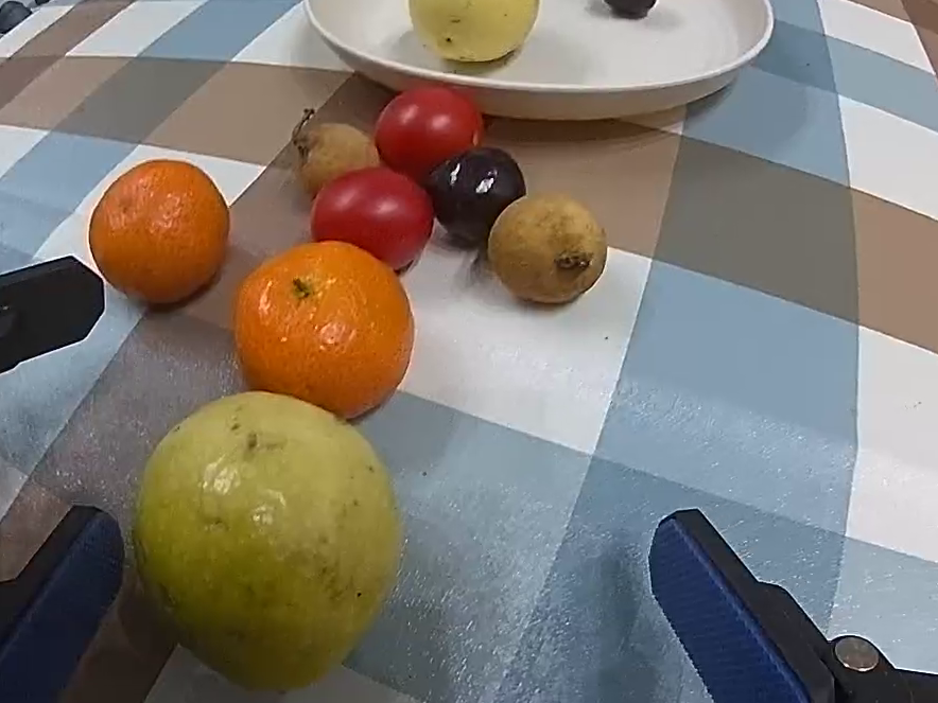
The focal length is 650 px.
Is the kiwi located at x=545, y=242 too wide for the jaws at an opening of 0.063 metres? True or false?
false
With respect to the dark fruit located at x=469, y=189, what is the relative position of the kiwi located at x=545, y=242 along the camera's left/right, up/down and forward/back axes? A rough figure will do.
right 0.02 metres, down 0.02 metres and back 0.02 metres
